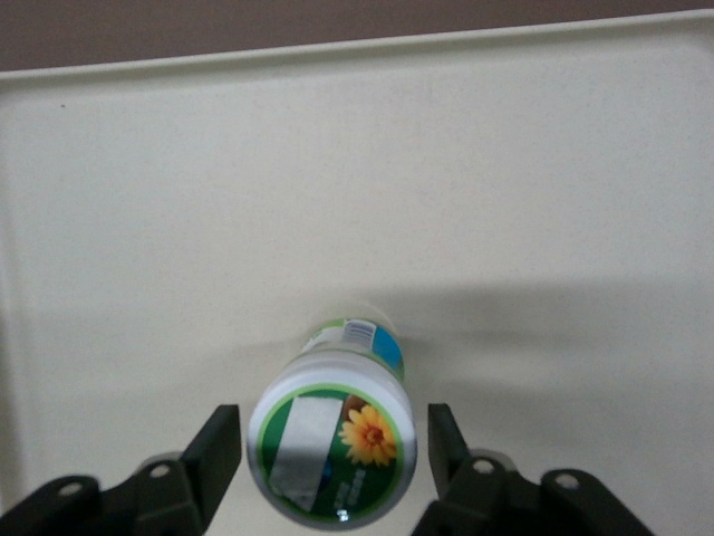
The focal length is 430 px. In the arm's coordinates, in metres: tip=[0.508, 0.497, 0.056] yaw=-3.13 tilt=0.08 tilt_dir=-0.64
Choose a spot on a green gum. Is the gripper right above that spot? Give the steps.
Green gum: at (336, 442)
Spot straight below the gripper: (335, 416)
Gap right in the image: about 0.003 m
Gap up in the image: about 0.000 m
Image right, in the arm's axes = (cos(yaw), sin(yaw)) = (cos(-3.13), sin(-3.13)) = (-1.000, -0.012)
Image up, in the arm's axes = (-sin(yaw), cos(yaw)) = (0.012, -1.000)
Move = gap right * image right + gap up * image up = 0.003 * (-1.000, -0.012) + 0.000 * (0.012, -1.000) = (-0.003, 0.000) m
Goal = tip + move = (0.508, 0.497) + (-0.003, 0.000) = (0.505, 0.497) m
Distance to move = sqrt((-0.003)^2 + 0.000^2) = 0.003 m
Lined up (within 0.02 m)? 0.003 < 0.02, so yes
